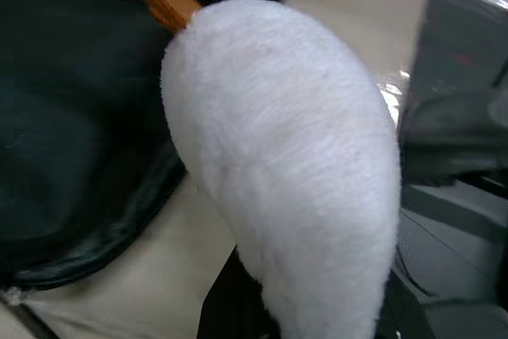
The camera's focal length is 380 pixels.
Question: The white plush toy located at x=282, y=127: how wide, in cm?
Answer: approx. 3.0 centimeters

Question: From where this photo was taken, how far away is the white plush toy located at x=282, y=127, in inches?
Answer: approx. 2.2 inches

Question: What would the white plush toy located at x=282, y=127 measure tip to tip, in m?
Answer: approx. 0.062 meters

